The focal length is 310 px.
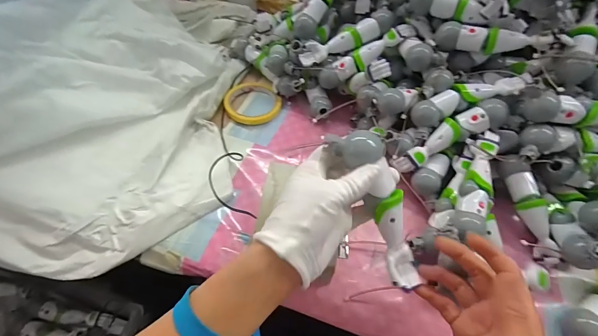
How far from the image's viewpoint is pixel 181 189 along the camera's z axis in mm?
419

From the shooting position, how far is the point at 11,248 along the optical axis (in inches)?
16.62

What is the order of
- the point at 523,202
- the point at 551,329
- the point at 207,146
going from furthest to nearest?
the point at 207,146 → the point at 523,202 → the point at 551,329

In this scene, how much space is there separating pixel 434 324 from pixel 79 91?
23.39 inches

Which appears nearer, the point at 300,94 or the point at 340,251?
the point at 340,251

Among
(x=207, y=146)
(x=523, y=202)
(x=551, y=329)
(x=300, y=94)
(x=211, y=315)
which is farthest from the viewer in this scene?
(x=300, y=94)

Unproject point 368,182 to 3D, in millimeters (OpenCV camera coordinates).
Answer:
(57, 12, 256)

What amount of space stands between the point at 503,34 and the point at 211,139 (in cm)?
41.6

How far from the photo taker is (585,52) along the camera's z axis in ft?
1.21

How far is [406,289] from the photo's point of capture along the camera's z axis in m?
0.29

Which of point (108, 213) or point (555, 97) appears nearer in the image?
point (555, 97)

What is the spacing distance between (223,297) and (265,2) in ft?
2.26

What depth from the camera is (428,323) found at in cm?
33.6

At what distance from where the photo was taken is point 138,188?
16.78 inches

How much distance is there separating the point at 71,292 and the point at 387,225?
661 millimetres

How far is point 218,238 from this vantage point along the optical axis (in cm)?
39.2

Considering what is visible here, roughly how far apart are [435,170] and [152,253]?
1.250 ft

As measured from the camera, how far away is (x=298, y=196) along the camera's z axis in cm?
24.2

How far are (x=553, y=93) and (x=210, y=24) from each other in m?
0.60

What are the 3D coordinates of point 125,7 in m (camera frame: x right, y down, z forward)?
(-0.334, -0.309, 0.599)

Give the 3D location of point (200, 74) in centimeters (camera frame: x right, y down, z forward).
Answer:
(-16.4, -15.6, 52.2)

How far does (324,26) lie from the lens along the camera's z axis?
527mm

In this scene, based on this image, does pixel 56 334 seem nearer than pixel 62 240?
No
